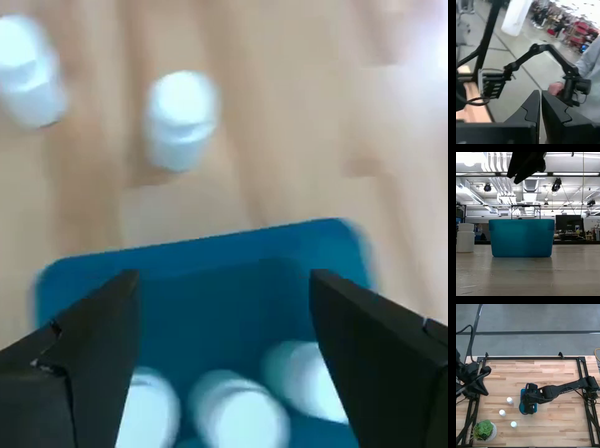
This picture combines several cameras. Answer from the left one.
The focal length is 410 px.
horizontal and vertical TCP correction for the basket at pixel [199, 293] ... 9 mm to the left / 88 mm down
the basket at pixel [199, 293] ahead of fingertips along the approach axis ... 148 mm
